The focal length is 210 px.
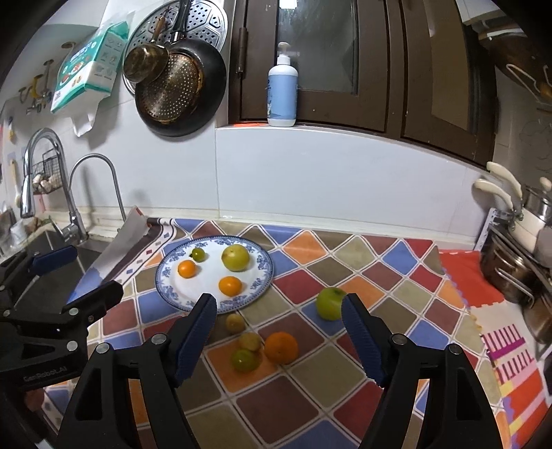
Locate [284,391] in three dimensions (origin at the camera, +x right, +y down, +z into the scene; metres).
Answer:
(0.006, 0.174, 0.196)

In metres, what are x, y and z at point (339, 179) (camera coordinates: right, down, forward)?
(0.123, -0.118, 0.409)

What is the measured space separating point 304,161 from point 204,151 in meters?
0.211

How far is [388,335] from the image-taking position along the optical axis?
0.074 meters

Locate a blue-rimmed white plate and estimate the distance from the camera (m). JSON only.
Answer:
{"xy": [165, 279], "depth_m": 0.333}

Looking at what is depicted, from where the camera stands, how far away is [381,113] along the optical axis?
381 millimetres

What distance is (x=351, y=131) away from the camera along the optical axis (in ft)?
1.290

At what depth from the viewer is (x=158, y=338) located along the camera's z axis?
0.069 m

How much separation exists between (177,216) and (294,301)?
0.348 m

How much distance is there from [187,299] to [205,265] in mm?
97

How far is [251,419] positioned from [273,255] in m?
0.309

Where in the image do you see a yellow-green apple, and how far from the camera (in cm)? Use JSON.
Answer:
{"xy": [235, 258], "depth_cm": 35.5}

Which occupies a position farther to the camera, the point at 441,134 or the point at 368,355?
the point at 441,134

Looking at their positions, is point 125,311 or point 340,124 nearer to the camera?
point 125,311

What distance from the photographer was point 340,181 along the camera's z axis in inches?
16.17

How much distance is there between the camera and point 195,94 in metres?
0.307

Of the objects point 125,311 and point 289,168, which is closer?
point 125,311

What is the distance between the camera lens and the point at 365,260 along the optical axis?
0.421 m

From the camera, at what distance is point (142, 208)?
0.489m

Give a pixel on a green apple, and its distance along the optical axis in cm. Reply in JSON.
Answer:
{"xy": [329, 303], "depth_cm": 27.4}
